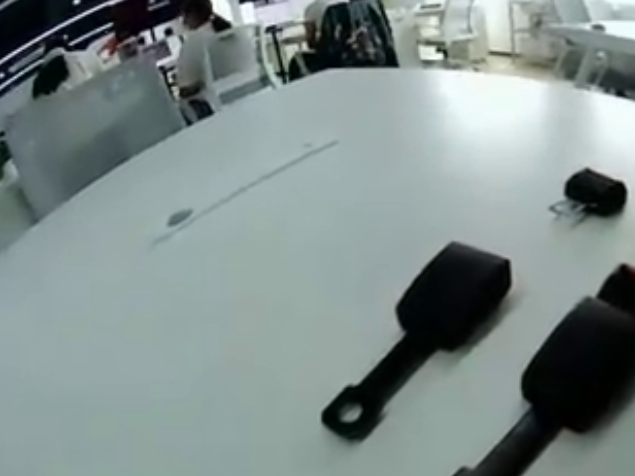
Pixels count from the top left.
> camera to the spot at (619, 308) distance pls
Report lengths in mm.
216 mm
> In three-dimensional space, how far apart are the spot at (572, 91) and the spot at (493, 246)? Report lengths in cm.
52.9 cm
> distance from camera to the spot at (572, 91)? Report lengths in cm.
66.3 cm
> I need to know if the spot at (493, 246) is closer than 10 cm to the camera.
no
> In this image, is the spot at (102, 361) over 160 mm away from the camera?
yes
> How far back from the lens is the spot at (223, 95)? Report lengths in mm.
2507 mm
